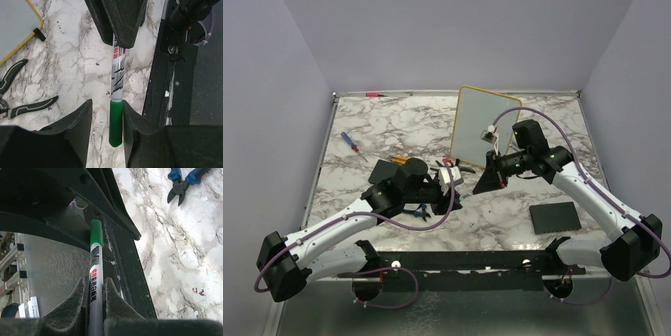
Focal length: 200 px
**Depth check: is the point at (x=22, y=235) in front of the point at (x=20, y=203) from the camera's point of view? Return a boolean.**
False

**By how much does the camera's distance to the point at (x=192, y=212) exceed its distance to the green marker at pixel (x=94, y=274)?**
About 19.4 centimeters

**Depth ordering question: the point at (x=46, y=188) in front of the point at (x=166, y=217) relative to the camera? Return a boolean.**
True

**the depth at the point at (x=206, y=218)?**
About 32.7 centimeters

